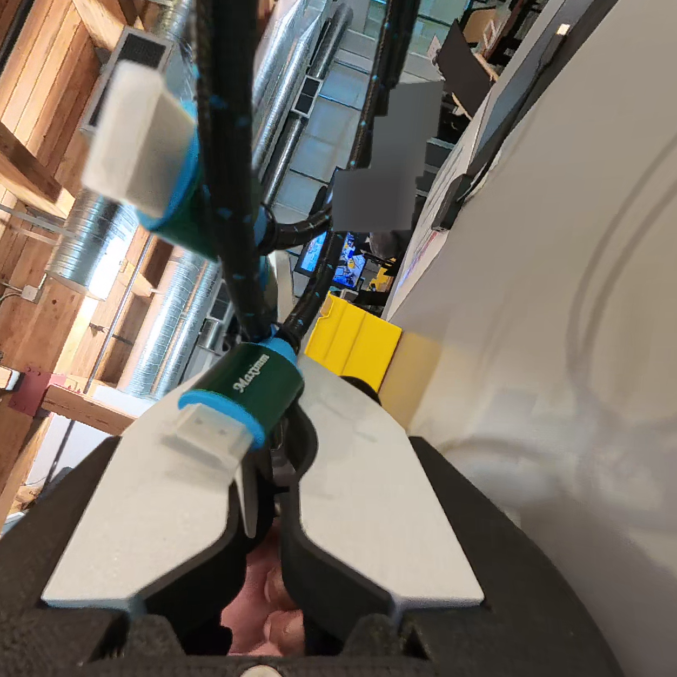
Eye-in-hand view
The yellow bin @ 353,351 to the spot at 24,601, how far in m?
0.498 meters
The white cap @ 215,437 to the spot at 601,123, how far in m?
0.287 meters
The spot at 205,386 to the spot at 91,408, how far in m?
3.308 meters
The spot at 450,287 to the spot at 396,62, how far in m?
0.332 meters
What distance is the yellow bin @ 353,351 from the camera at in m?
0.547 meters
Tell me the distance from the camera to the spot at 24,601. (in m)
0.052 meters
